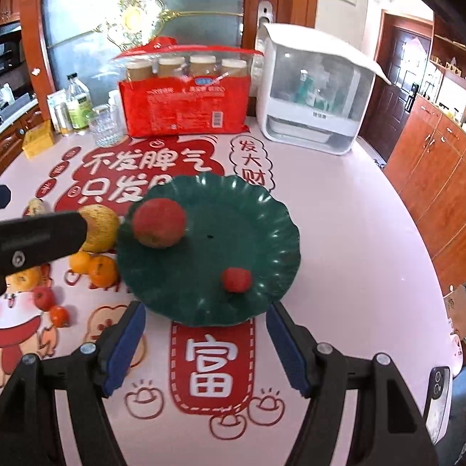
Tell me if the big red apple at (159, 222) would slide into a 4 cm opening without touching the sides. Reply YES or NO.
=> NO
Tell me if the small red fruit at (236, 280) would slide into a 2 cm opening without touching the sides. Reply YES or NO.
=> NO
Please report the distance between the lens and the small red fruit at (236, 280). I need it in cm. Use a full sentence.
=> From where the picture was taken, the small red fruit at (236, 280) is about 23.4 cm away.
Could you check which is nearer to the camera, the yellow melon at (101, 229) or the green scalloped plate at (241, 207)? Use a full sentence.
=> Between the yellow melon at (101, 229) and the green scalloped plate at (241, 207), the one closer to the camera is the yellow melon.
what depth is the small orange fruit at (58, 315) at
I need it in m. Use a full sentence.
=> The camera sees the small orange fruit at (58, 315) at a depth of 0.212 m.
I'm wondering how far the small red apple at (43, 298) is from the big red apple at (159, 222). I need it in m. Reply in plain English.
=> Straight-line distance, the big red apple at (159, 222) to the small red apple at (43, 298): 0.181 m.
